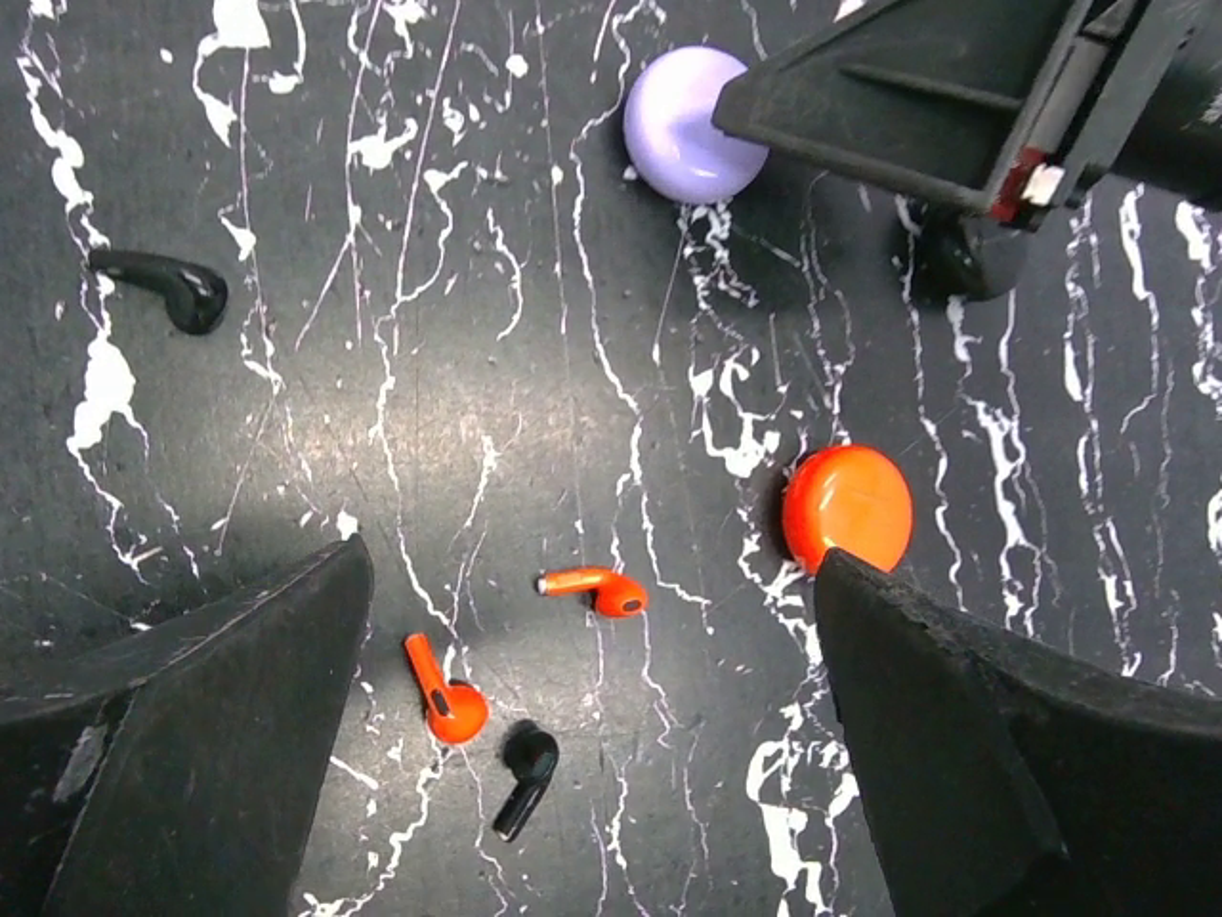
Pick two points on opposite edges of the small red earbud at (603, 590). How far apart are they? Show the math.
Real span ≈ 3.0 cm
Opposite edges: (550, 573), (646, 605)
Span in the image = √((646 - 550)² + (605 - 573)²) = 101 px
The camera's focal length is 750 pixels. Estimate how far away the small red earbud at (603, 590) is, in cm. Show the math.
Distance = focal length × real span / span in the image = 750 × 3.0 / 101 = 22.3 cm
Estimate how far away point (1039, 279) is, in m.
0.330
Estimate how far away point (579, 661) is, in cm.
23.3
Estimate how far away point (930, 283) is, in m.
0.303
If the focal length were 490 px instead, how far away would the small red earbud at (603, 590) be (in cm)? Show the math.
Distance = focal length × real span / span in the image = 490 × 3.0 / 101 = 14.6 cm
